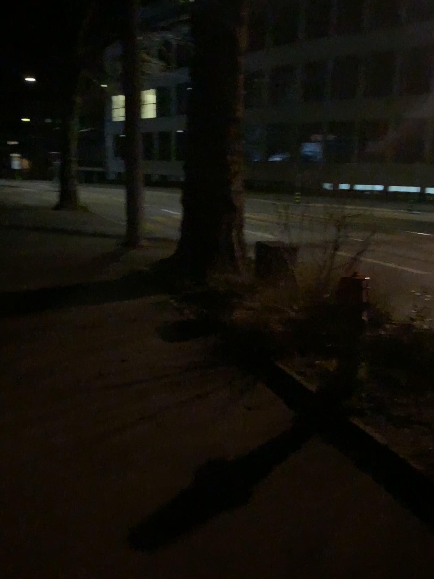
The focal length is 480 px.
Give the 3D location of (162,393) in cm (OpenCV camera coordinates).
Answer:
(-37, 77, 337)

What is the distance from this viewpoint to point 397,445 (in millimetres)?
2609

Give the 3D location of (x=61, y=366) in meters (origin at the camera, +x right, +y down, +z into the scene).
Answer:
(-1.22, 0.65, 3.78)

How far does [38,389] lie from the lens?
11.1 feet

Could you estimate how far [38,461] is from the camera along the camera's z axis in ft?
8.28

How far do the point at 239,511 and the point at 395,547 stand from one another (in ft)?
2.19

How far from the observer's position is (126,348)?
4191mm

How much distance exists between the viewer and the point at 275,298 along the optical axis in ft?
14.8

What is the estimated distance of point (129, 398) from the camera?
10.8ft

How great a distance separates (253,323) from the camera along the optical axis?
439 cm

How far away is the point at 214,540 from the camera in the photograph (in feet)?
6.59

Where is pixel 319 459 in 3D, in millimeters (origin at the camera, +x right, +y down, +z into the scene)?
(555, 951, 2604)

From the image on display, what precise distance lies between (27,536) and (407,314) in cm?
343

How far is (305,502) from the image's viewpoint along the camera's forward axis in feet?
7.39

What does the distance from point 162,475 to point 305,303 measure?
2.38 m
